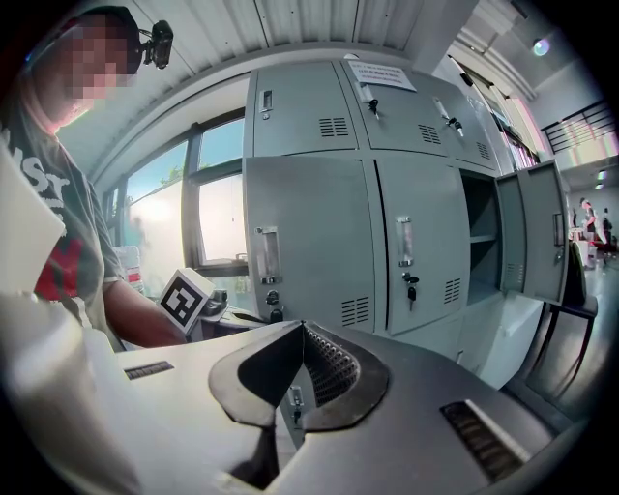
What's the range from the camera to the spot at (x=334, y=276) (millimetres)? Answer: 318 millimetres
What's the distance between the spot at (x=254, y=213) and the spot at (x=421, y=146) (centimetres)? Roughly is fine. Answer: 48 centimetres
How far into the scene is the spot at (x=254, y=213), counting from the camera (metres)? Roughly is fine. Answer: 0.32 metres
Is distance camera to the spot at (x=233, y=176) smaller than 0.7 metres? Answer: No
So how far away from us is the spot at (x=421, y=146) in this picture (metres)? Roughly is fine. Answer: 0.29 metres
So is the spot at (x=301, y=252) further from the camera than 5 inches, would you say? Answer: Yes
